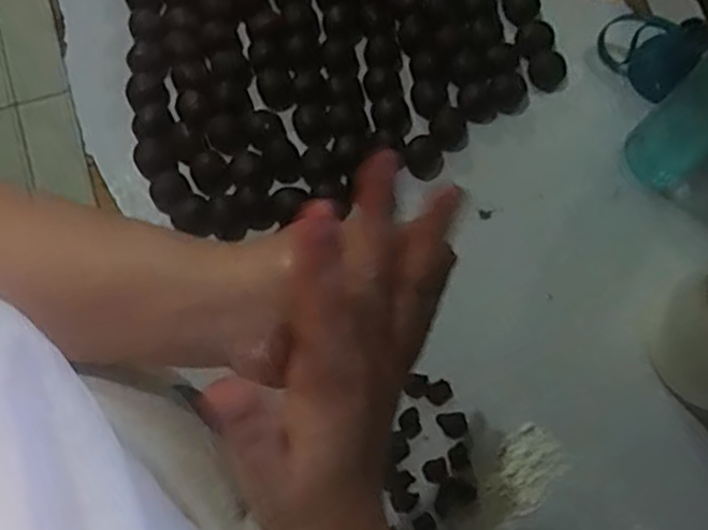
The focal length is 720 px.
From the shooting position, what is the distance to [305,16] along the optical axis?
756 millimetres

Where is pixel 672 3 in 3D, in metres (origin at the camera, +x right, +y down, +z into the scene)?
(0.335, -0.276, 0.787)

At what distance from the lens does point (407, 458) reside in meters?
0.640

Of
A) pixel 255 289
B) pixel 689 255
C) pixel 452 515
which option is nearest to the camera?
pixel 255 289

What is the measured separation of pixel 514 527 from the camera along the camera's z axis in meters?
0.635

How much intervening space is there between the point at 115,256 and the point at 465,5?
547 mm

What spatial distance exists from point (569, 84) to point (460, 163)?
0.140 metres

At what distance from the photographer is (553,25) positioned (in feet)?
2.472

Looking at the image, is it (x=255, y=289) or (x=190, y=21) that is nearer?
(x=255, y=289)

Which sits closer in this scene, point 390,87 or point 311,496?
point 311,496

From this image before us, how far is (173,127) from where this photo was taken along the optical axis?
71.5 cm

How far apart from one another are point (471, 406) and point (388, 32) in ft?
1.271

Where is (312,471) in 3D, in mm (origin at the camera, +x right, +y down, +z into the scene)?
(-18, 88, 302)

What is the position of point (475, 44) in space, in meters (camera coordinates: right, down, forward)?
(0.123, -0.224, 0.747)

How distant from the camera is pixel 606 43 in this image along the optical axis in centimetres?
76.2

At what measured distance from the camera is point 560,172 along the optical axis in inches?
28.44

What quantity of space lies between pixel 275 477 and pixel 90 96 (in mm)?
550

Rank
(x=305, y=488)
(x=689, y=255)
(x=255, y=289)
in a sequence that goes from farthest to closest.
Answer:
1. (x=689, y=255)
2. (x=255, y=289)
3. (x=305, y=488)

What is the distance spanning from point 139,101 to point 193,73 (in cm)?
6.3

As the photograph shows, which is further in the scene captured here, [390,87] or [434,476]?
[390,87]

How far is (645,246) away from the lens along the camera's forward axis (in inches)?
28.42

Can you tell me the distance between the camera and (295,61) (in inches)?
29.16

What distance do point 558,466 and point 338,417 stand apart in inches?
16.12
